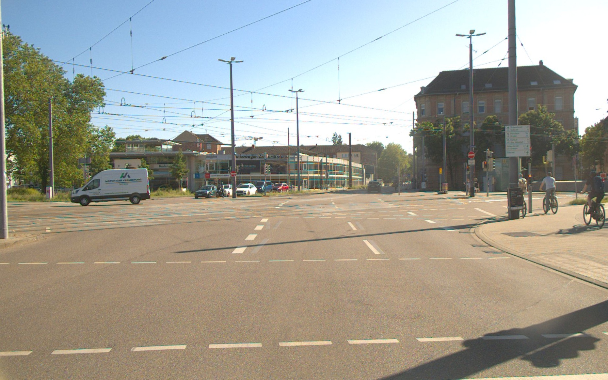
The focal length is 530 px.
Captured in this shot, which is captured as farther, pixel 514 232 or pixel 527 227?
pixel 527 227

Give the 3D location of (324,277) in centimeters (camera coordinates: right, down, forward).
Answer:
(34, 141, 891)

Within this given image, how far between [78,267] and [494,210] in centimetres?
2250

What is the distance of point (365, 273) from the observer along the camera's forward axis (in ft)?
30.7

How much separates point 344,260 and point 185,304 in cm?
480

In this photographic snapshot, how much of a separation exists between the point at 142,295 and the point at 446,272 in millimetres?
5278

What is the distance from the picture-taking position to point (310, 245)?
13582 mm

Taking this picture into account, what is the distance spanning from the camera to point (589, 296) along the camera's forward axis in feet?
24.5

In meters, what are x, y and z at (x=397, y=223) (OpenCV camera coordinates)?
(3.59, 1.23, 20.14)

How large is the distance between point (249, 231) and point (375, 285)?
9534 millimetres

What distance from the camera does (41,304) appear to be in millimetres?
6873

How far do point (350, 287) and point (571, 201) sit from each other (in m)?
30.1

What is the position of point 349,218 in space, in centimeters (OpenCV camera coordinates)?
(198, 116, 2274)

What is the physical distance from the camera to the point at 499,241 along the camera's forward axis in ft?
47.9

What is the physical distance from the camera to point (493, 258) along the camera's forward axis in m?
11.4

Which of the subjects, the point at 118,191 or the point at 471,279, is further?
the point at 118,191

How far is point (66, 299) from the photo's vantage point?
721 cm

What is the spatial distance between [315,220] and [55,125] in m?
55.2

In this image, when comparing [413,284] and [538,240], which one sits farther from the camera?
[538,240]

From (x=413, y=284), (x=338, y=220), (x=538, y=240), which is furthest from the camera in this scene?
(x=338, y=220)

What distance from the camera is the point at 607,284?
833 centimetres

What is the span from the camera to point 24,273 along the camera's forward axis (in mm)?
9351

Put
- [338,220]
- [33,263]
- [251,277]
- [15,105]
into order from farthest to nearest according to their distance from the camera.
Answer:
[15,105], [338,220], [33,263], [251,277]
